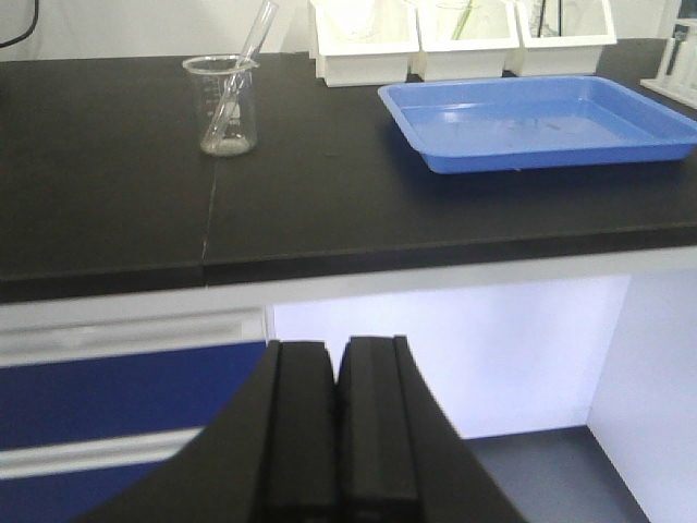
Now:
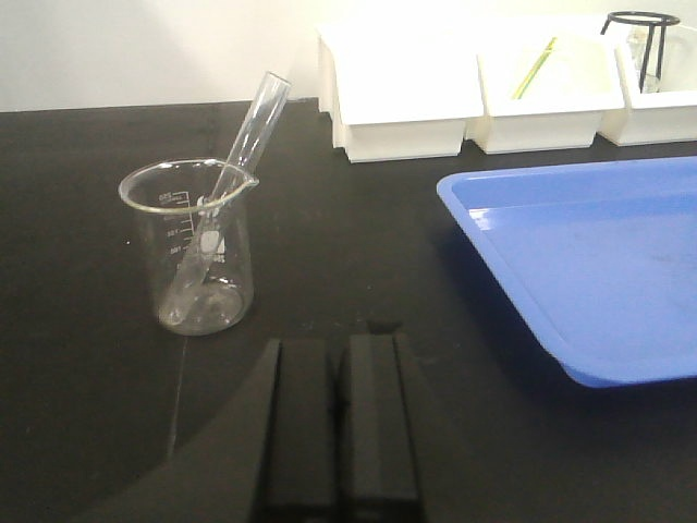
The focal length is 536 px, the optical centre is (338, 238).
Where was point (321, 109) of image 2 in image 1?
[310, 57]
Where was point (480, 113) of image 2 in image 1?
[417, 49]
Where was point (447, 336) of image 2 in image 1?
[369, 158]
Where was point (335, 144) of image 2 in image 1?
[318, 75]
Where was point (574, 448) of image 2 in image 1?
[423, 192]
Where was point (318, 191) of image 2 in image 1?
[302, 100]
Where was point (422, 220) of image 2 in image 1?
[369, 113]
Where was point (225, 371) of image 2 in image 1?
[240, 168]
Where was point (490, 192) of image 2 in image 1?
[415, 96]
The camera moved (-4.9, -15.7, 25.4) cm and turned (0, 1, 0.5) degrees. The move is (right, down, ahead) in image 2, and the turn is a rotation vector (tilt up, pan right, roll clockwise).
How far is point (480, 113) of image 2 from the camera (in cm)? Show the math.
In image 1: (417, 49)
Lens distortion: small
Corrected for the turn = (417, 49) rotated by (0, -1, -0.5) degrees = (406, 49)
Shift in x = 406 - 480 = -74 px
Pixels from centre = 406 - 338 = 68 px
Depth = (focal length · move right - pixels from centre · move ahead) / shift = (536 · (-4.9) - 68 · 25.4) / (-74) = (-2626.4 - 1727.2) / (-74) = -4353.6 / (-74) = 58.8 cm
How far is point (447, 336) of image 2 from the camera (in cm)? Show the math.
In image 1: (369, 158)
Lens distortion: small
Corrected for the turn = (369, 158) rotated by (0, -1, -0.5) degrees = (359, 158)
Shift in y = 158 - 336 = -178 px
Pixels from centre = 158 - 238 = -80 px
Depth = (focal length · move down - pixels from centre · move ahead) / shift = (536 · (-15.7) - (-80) · 25.4) / (-178) = (-8415.2 - (-2032)) / (-178) = -6383.2 / (-178) = 35.9 cm
